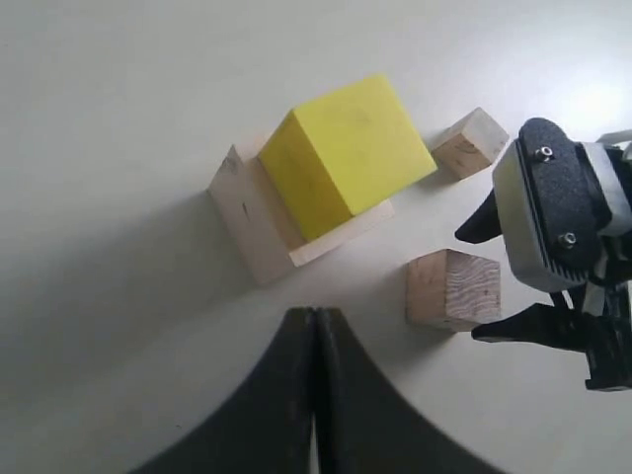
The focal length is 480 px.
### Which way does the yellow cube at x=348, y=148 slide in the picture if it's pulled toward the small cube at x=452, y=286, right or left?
right

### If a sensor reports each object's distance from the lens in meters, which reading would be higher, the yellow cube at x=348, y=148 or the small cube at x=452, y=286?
the small cube

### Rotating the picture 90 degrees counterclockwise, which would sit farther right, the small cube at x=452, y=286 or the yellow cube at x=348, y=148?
the small cube

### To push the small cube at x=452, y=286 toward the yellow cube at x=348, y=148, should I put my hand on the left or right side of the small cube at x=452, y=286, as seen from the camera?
right

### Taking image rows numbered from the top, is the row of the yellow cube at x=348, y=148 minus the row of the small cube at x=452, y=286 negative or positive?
negative

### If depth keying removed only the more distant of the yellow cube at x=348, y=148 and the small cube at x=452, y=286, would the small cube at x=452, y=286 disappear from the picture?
yes

